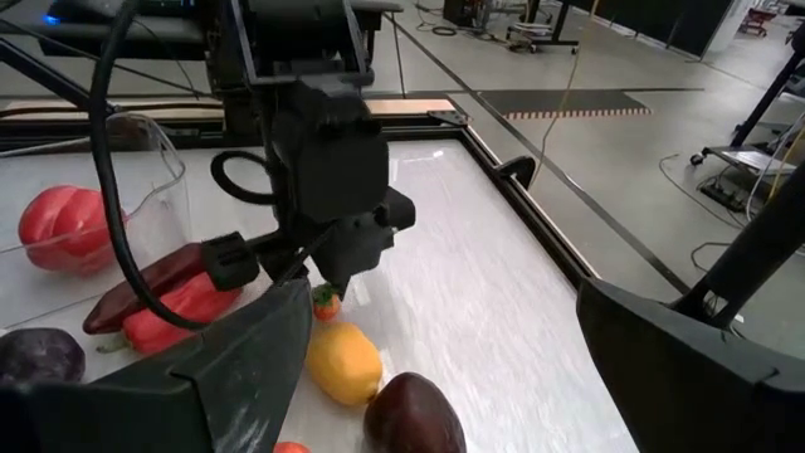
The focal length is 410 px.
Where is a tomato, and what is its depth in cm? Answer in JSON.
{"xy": [63, 232], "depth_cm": 37.1}
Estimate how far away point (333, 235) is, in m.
0.287
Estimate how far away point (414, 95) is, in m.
3.117
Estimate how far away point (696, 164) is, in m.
2.808
